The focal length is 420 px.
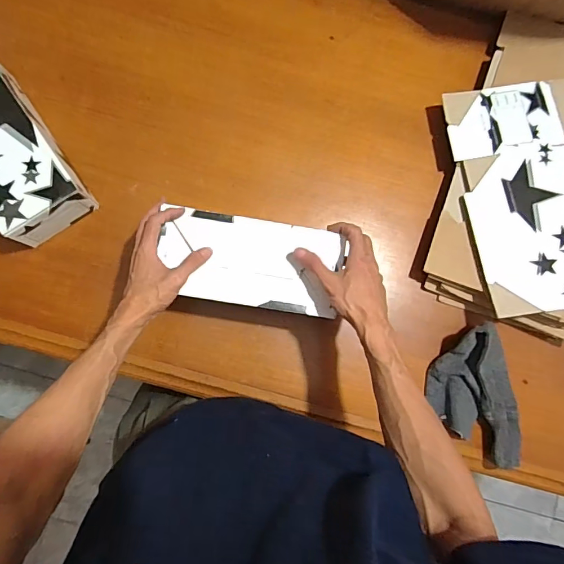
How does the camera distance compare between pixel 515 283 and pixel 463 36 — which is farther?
pixel 463 36

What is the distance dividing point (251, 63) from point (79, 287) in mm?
462

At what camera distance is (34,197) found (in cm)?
57.6

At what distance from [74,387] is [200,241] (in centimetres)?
25.0

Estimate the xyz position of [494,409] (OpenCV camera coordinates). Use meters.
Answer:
(0.320, 0.192, 0.650)

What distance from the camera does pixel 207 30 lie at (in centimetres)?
69.6

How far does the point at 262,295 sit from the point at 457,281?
12.41 inches

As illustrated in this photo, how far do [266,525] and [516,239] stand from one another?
0.585 meters

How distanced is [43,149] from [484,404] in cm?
75.0

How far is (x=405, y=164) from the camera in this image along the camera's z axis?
719 mm

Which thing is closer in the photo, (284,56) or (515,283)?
(515,283)

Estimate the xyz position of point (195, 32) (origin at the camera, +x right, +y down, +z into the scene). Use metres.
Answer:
(-0.145, -0.414, 0.693)

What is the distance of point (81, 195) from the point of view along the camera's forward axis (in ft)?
1.975

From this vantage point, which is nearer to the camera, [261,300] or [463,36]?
[261,300]

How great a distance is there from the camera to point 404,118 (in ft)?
2.390

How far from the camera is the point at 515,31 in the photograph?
2.377ft

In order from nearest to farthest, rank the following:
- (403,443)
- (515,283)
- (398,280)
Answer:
1. (403,443)
2. (515,283)
3. (398,280)

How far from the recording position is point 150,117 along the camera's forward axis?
0.684 metres

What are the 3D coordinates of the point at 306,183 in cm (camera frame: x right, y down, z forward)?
(4.0, -16.6, 70.8)

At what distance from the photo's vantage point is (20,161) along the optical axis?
1.884 feet

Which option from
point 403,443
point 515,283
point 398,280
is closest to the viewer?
point 403,443

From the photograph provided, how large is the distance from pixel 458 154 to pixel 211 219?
1.347ft

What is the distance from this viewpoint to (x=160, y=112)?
0.685m
